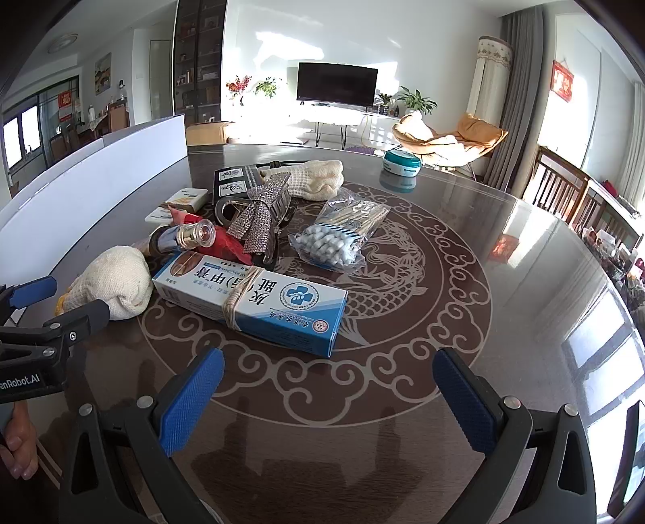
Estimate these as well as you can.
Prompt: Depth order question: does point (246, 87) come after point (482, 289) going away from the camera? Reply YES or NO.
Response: YES

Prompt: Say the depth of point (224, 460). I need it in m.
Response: 0.099 m

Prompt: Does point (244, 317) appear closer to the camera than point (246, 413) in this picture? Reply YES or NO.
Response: NO

